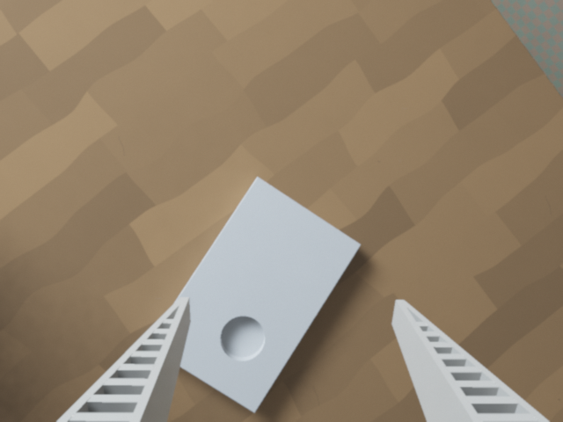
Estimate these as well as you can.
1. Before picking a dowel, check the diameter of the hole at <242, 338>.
2.7 centimetres
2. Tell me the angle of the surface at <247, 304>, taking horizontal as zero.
0°
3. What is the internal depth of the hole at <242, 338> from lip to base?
0.7 centimetres
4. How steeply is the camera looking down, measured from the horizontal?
85°
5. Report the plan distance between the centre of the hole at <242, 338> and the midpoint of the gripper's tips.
4.2 centimetres
